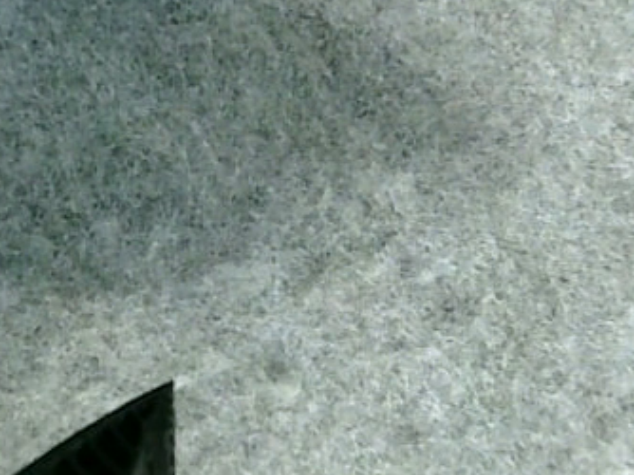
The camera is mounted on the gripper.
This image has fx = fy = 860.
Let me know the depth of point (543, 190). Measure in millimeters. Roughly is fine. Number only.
177
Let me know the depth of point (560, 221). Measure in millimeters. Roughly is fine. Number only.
177
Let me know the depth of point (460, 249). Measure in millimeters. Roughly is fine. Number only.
168
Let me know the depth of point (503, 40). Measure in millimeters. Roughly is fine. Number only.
176
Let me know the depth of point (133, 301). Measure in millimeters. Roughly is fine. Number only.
144
